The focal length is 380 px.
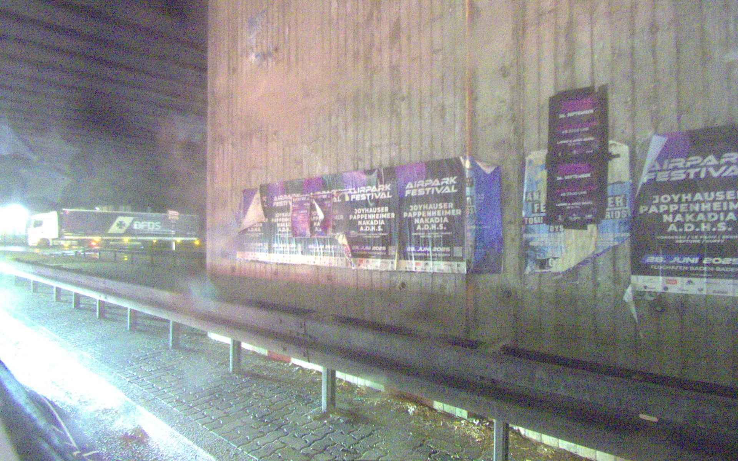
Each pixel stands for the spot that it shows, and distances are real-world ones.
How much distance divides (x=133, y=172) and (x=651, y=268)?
23.8m

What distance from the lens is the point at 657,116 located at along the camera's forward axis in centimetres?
208

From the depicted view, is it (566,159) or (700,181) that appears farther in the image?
(566,159)

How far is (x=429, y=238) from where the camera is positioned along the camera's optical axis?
2.94 meters

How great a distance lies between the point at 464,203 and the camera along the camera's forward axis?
2774mm

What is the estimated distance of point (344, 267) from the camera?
3480mm

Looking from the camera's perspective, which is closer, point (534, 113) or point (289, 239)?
point (534, 113)

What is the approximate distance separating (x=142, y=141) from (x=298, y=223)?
533 inches

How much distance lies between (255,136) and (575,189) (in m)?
3.37

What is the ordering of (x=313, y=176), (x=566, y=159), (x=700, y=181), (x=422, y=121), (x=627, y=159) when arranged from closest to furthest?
1. (x=700, y=181)
2. (x=627, y=159)
3. (x=566, y=159)
4. (x=422, y=121)
5. (x=313, y=176)

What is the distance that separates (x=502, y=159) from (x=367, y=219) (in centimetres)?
122

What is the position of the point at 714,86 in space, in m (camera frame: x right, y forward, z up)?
(1.76, 1.92, 0.70)

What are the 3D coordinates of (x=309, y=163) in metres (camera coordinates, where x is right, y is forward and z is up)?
(-0.53, 3.81, 0.63)

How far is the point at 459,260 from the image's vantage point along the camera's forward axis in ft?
9.10

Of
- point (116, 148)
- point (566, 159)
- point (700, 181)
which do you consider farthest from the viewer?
point (116, 148)

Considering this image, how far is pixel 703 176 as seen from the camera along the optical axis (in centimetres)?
198

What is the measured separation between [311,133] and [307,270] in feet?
4.33

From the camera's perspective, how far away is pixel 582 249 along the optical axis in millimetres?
2288

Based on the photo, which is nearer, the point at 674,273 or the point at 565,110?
the point at 674,273

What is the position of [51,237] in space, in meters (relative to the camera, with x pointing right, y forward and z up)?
(-33.24, 40.90, -0.89)

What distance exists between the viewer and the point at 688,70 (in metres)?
2.01

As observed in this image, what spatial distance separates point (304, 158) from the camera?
12.8 feet

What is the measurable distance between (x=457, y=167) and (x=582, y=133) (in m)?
0.82
